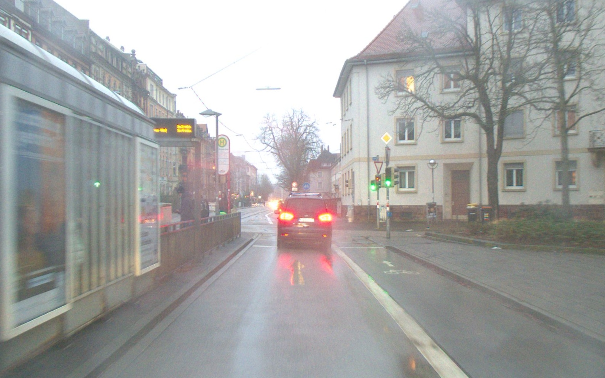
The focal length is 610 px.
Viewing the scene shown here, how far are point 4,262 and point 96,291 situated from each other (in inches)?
90.6

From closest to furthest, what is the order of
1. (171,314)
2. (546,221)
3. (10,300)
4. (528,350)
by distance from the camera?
(10,300)
(528,350)
(171,314)
(546,221)

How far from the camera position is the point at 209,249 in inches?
627

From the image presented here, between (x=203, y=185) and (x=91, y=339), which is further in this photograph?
(x=203, y=185)

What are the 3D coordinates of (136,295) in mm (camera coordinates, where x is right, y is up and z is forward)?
(-2300, -1409, 8598)

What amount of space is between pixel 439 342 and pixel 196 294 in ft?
15.2

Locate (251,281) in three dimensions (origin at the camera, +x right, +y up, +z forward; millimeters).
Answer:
(-961, -1673, 11749)

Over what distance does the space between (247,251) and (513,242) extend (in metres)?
7.79

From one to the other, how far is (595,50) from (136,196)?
597cm

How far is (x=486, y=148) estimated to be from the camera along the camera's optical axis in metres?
37.6

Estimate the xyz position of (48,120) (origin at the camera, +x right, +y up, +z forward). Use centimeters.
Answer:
(-211, 55, 522)

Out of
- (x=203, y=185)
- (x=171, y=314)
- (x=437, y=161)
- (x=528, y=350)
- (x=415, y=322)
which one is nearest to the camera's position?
(x=528, y=350)

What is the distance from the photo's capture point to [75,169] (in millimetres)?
6074

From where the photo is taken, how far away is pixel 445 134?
3900 cm

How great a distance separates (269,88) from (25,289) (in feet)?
123

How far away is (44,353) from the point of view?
5454 millimetres

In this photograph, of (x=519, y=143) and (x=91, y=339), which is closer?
(x=91, y=339)

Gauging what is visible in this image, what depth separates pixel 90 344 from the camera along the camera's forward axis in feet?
20.6

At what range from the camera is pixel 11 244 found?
15.6 ft

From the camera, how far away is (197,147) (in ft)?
46.8

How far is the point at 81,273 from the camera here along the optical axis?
6.50m

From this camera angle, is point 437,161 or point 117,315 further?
point 437,161

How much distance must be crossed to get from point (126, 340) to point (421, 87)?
35259 mm
